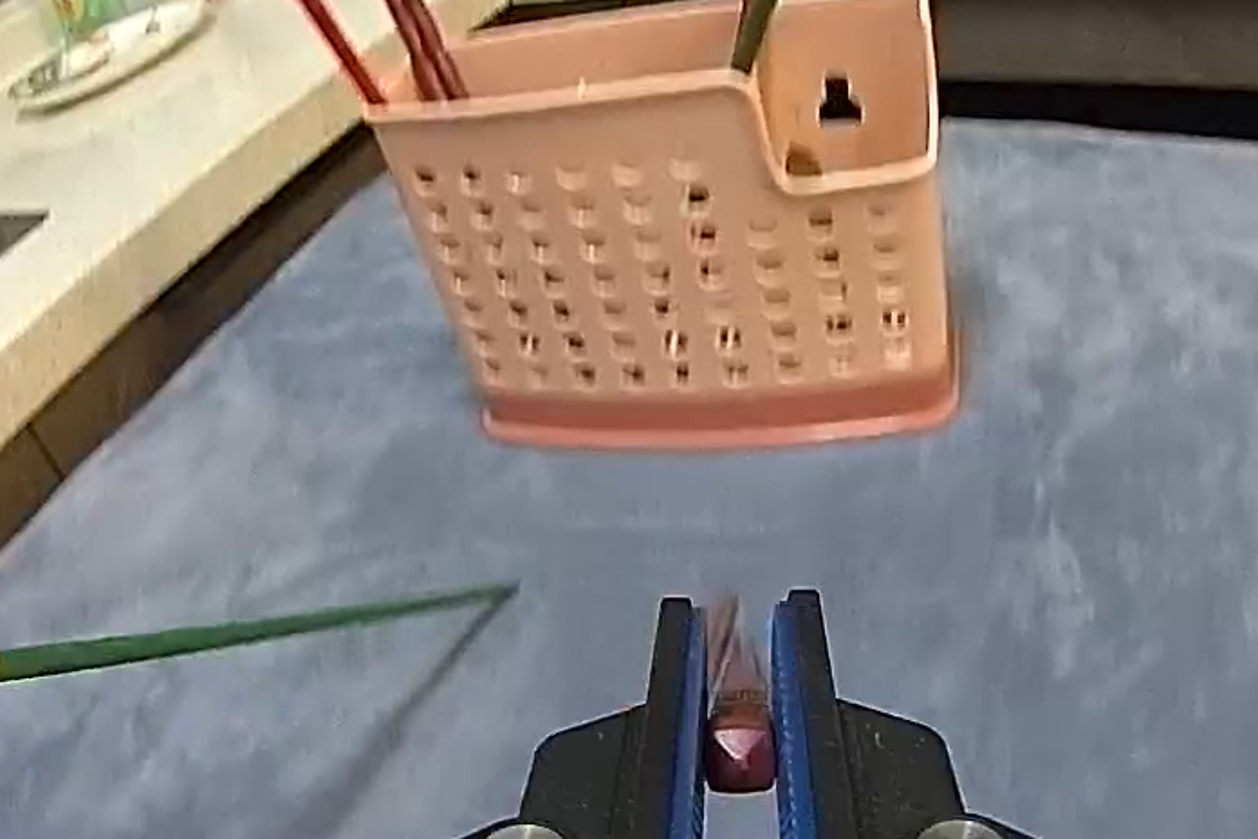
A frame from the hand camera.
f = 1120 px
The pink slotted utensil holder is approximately 182 mm in width.
